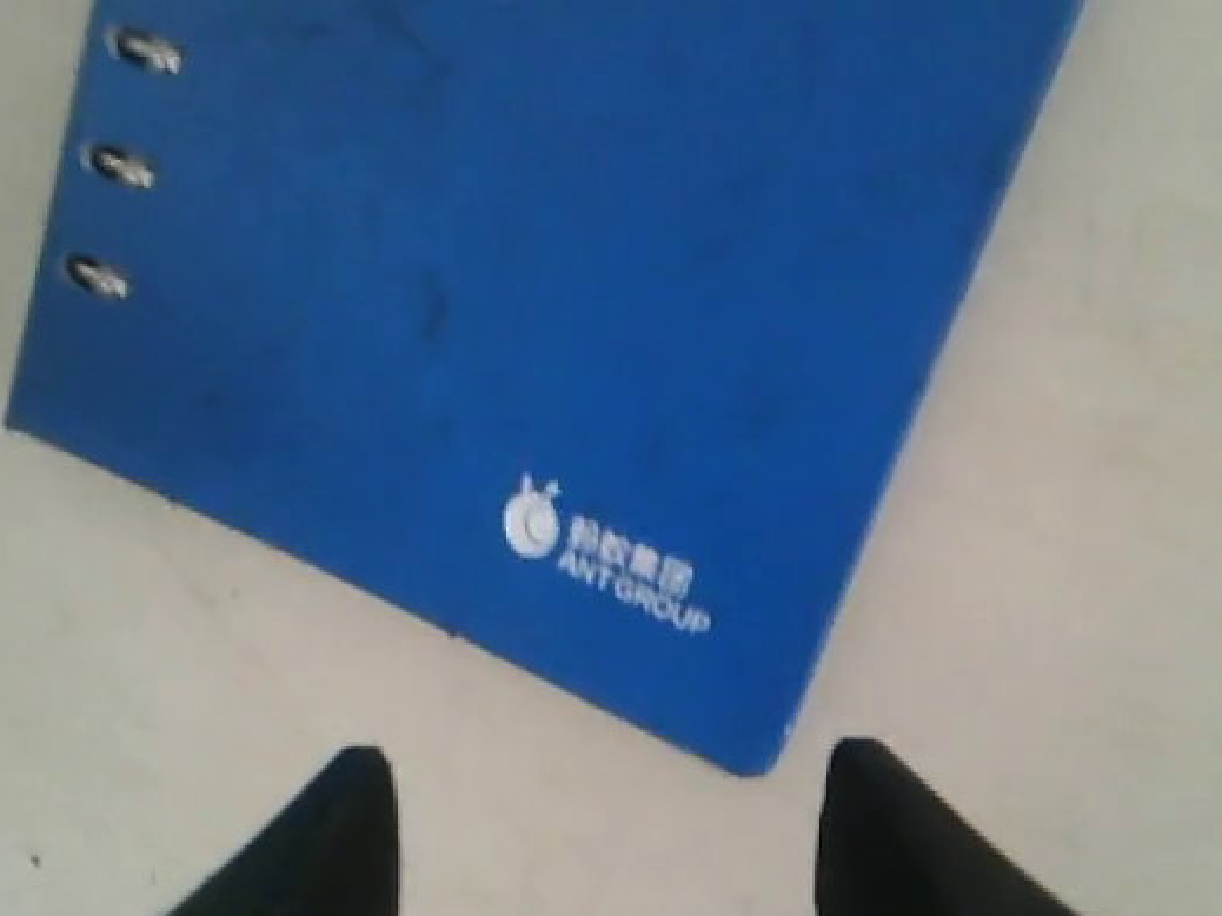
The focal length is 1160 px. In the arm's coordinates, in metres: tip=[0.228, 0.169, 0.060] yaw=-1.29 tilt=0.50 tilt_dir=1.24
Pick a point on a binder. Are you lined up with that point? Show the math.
Binder: at (538, 286)
Going straight down, the gripper lands at: (759, 703)
Offset right in the image ≈ -0.036 m
Offset up in the image ≈ 0.062 m
Image right, in the arm's axes = (cos(yaw), sin(yaw)) = (cos(-1.29), sin(-1.29)) = (0.277, -0.961)
Image up, in the arm's axes = (-sin(yaw), cos(yaw)) = (0.961, 0.277)
Move = offset right × image right + offset up × image up = -0.036 × (0.277, -0.961) + 0.062 × (0.961, 0.277) = (0.050, 0.052) m
Goal = tip + move = (0.228, 0.169) + (0.050, 0.052) = (0.278, 0.221) m
Length of the move = √(0.050² + 0.052²) = 0.072 m
Lined up (within 0.02 m)? 0.072 ≥ 0.02, so no
